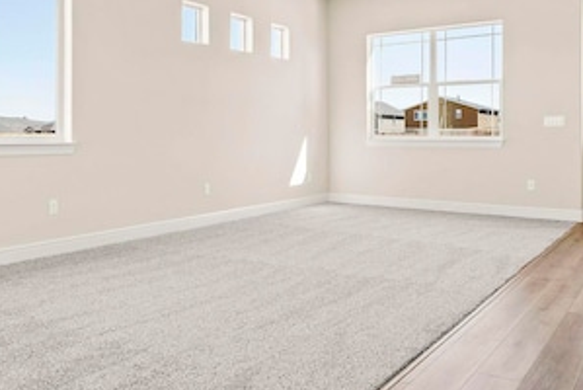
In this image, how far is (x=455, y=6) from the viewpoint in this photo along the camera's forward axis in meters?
7.68

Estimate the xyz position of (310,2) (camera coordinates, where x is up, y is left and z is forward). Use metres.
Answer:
(2.72, -0.26, 8.21)

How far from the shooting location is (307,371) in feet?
8.42

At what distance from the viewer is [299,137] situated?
806 centimetres

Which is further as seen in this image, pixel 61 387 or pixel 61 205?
pixel 61 205

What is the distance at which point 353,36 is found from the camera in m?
8.45

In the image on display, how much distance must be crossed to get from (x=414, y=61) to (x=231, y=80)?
9.14ft

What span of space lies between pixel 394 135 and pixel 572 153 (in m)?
2.17

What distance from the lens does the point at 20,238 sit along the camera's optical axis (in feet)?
14.8

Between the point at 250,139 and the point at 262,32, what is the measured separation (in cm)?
136

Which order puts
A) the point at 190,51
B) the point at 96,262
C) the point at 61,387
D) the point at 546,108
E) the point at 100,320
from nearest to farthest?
the point at 61,387 → the point at 100,320 → the point at 96,262 → the point at 190,51 → the point at 546,108

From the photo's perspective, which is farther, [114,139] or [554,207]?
[554,207]

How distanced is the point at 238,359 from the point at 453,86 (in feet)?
20.0

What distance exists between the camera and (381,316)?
3.32 meters

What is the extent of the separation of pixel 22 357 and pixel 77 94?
112 inches

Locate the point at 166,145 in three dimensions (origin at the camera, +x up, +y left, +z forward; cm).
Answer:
(51, 127, 584)

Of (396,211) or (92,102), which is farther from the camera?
(396,211)

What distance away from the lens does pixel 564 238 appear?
595cm

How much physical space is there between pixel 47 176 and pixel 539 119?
5.62 metres

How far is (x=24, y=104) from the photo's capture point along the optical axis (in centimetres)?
457

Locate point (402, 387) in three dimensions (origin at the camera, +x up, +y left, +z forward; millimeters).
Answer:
(-741, -421, 2476)

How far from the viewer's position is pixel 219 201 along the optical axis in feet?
21.7

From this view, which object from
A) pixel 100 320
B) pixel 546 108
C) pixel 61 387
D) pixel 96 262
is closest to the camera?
pixel 61 387
